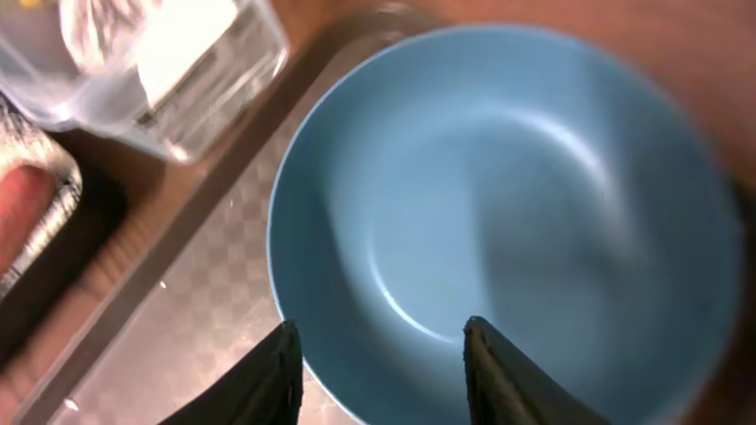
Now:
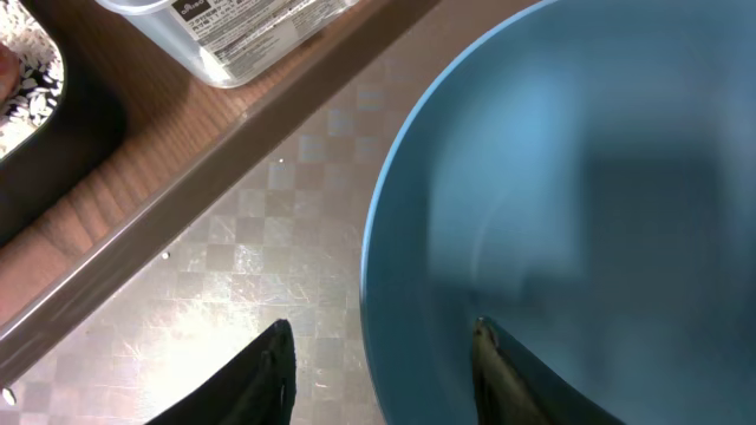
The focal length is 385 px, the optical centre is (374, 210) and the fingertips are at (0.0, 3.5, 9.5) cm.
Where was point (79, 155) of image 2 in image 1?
[97, 228]
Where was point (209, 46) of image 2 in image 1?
[167, 141]
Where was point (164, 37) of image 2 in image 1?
[139, 143]
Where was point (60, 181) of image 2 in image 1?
[87, 249]
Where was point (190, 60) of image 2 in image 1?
[160, 153]
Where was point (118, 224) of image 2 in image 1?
[129, 267]
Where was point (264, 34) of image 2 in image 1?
[202, 124]
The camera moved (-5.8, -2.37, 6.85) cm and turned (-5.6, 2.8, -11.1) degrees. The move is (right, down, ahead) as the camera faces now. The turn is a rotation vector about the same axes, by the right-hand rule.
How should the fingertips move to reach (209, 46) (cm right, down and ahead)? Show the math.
In image 1: (167, 141)
Lens distortion: small
Without the rotation = (167, 141) rotated by (5.6, -2.8, 11.1) degrees = (158, 56)
Shift in x = 158 - 209 = -51 px
Pixels from centre = 158 - 374 = -216 px
Depth = (focal length * move right - pixels from centre * move ahead) / shift = (385 * (-5.8) - (-216) * 6.85) / (-51) = (-2233 - (-1479.6)) / (-51) = -753.4 / (-51) = 14.8 cm
Right of the camera = (x - centre x) * depth / focal length = (209 - 374) * 14.8 / 385 = -6.3 cm
Down from the camera = (y - centre y) * depth / focal length = (46 - 210) * 14.8 / 385 = -6.3 cm
Offset = (right, down, depth) - fingertips = (-6.3, -6.3, 14.8) - (0.0, 3.5, 9.5) = (-6.3, -9.8, 5.3) cm
Between the fingers? no
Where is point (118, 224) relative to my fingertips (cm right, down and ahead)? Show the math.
In image 1: (129, 267)
Lens distortion: small
Without the rotation = (129, 267) rotated by (5.6, -2.8, 11.1) degrees = (100, 179)
Shift in y = 179 - 224 = -45 px
Pixels from centre = 179 - 210 = -31 px
Depth = (focal length * move down - pixels from centre * move ahead) / shift = (385 * (-2.37) - (-31) * 6.85) / (-45) = (-912.45 - (-212.35)) / (-45) = -700.1 / (-45) = 15.6 cm
Right of the camera = (x - centre x) * depth / focal length = (118 - 374) * 15.6 / 385 = -10.4 cm
Down from the camera = (y - centre y) * depth / focal length = (224 - 210) * 15.6 / 385 = 0.6 cm
Offset = (right, down, depth) - fingertips = (-10.4, 0.6, 15.6) - (0.0, 3.5, 9.5) = (-10.4, -2.9, 6.1) cm
Between the fingers? no
